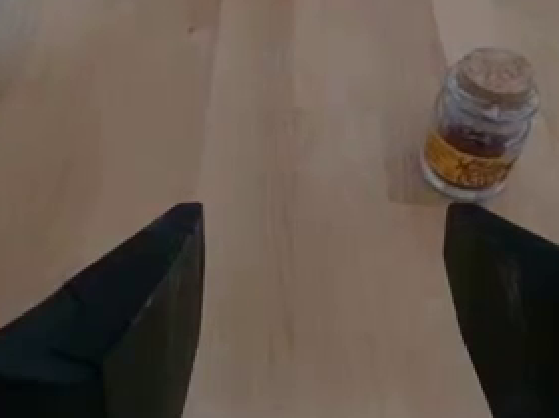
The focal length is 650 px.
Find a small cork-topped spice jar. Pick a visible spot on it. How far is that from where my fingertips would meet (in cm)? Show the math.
Where the fingertips would meet: pixel (328, 235), depth ≈ 11.0 cm
Small cork-topped spice jar: pixel (481, 125), depth ≈ 26.9 cm
Forward = object depth - fingertip depth = 26.9 - 11.0 = 15.9 cm
Right of the fingertips ≈ 7.8 cm
Down from the fingertips ≈ -1.8 cm
Straight-line distance = sqrt(forward^2 + right^2 + down^2) = sqrt(15.9^2 + 7.8^2 + (-1.8)^2) = 17.8 cm
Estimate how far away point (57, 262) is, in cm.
26.9
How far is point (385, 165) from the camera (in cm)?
31.7
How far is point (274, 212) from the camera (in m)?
0.294
